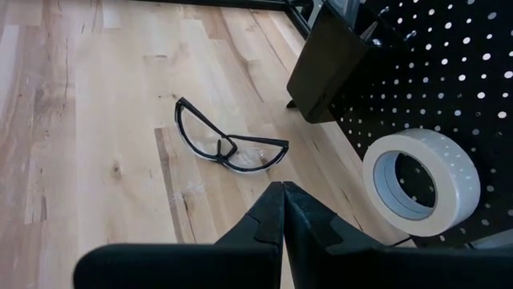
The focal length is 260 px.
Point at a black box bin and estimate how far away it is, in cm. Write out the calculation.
Location: (329, 65)
Edge pixels: (312, 31), (361, 85)
Apparent size = √((361 − 312)² + (85 − 31)²) = 73 px
Actual size ≈ 8.9 cm
Distance = focal length × actual size ÷ apparent size = 260 × 8.9 ÷ 73 = 31.7 cm
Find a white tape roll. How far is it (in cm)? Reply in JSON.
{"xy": [421, 181], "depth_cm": 31.2}
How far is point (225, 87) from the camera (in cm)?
43.8
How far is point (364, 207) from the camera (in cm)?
36.8
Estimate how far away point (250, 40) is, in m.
0.540
